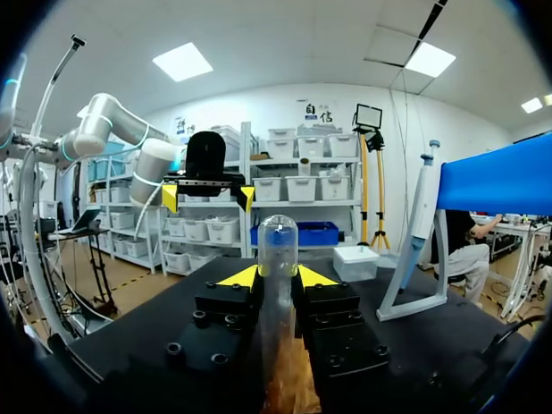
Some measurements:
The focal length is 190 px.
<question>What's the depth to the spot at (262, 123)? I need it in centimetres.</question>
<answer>236.7</answer>
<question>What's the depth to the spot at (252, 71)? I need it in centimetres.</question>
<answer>199.6</answer>
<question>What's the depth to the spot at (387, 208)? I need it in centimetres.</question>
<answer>214.2</answer>
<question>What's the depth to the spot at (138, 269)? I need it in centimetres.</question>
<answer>210.3</answer>
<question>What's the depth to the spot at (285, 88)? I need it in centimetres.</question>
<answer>230.3</answer>
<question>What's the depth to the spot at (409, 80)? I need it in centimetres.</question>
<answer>170.3</answer>
